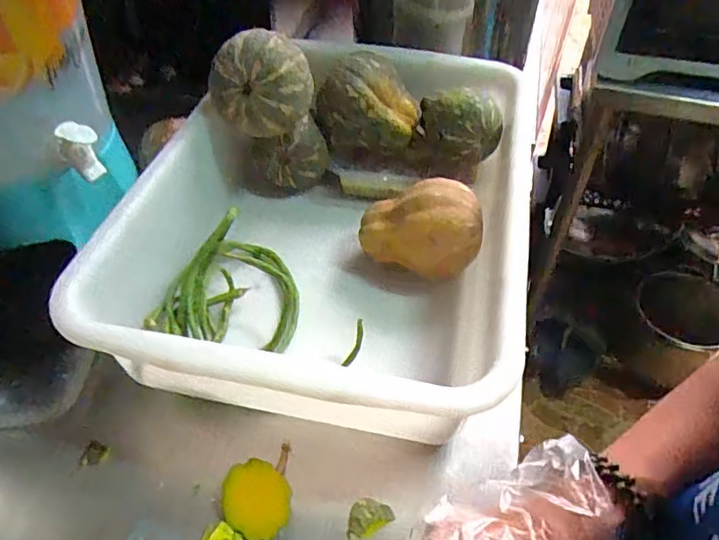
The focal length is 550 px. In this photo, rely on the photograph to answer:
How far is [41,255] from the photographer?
542 mm

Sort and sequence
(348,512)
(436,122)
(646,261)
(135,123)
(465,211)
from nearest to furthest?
(348,512), (465,211), (436,122), (135,123), (646,261)

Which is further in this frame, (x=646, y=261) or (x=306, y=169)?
(x=646, y=261)

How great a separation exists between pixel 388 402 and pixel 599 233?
123.1 cm

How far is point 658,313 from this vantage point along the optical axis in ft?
4.796

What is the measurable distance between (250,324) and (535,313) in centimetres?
104.7

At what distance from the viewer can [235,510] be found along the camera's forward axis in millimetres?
424

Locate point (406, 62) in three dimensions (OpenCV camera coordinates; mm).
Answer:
(57, -251, 659)

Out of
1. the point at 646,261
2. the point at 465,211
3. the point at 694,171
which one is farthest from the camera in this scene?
the point at 646,261

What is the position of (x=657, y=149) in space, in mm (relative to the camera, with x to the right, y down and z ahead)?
(668, -269, 1222)

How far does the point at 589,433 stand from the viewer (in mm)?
1361

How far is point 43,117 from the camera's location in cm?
48.8

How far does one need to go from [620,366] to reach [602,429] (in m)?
0.173

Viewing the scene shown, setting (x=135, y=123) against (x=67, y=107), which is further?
(x=135, y=123)

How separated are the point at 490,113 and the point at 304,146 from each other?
0.709 feet

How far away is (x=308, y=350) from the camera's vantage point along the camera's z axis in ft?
1.749

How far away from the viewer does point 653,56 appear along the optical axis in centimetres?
88.6

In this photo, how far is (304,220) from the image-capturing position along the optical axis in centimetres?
66.5

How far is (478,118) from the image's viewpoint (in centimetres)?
60.8

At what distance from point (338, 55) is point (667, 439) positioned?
1.577 feet

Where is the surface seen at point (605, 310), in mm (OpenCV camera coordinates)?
(640, 105, 1422)

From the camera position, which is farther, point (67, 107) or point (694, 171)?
point (694, 171)
